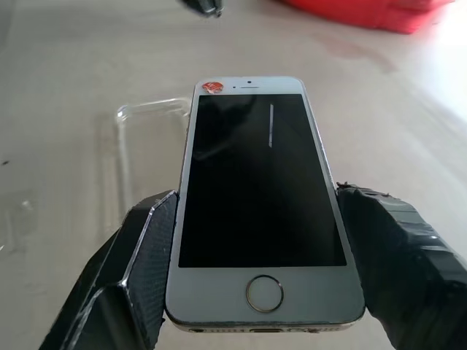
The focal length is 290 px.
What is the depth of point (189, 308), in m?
0.076
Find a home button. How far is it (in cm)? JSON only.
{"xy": [265, 291], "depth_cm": 7.8}
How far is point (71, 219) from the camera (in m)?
0.177
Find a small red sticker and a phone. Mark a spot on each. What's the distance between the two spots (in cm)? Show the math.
Small red sticker: pixel (213, 87), depth ≈ 14.4 cm
Phone: pixel (261, 259), depth ≈ 8.3 cm
Offset across the image ≈ 7.1 cm
Depth offset = 14.4 - 8.3 = 6.1 cm
Straight-line distance = √(offset across the image² + depth offset²) = √(7.1² + 6.1²) = 9.4 cm
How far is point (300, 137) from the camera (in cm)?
11.8
